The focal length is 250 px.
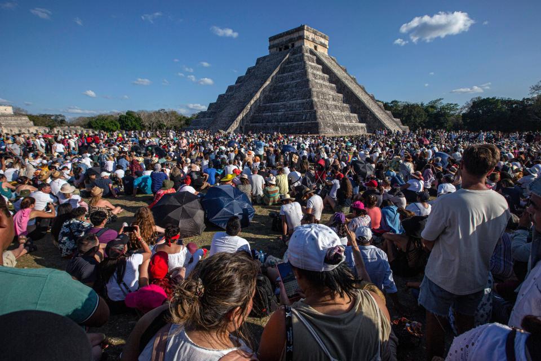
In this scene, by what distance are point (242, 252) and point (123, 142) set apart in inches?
943

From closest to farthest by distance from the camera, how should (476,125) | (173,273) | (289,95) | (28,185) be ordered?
(173,273), (28,185), (289,95), (476,125)

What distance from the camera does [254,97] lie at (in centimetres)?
3662

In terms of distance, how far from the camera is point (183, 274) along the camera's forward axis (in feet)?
12.8

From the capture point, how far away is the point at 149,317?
1504mm

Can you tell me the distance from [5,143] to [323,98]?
3018 centimetres

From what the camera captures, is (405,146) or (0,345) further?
(405,146)

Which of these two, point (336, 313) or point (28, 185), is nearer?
point (336, 313)

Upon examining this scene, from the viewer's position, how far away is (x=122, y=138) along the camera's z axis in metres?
26.6

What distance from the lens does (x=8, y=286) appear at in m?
1.50

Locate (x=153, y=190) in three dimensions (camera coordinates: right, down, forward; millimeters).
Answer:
(-4171, 372, 8992)

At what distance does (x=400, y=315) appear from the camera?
12.1ft

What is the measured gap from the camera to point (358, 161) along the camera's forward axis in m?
10.2

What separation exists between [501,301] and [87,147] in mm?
21209

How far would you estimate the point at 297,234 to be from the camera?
5.39 feet

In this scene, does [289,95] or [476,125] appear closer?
[289,95]

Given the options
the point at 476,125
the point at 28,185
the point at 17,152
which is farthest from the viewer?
the point at 476,125

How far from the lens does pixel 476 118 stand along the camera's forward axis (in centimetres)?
4856

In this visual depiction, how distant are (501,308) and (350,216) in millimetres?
3024

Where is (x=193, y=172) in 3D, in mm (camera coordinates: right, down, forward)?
(-3126, -330, 10172)

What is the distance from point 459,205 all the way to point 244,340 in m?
2.18

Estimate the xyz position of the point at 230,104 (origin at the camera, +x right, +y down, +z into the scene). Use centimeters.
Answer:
(-623, -1181, 3900)

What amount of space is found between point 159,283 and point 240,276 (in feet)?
9.04
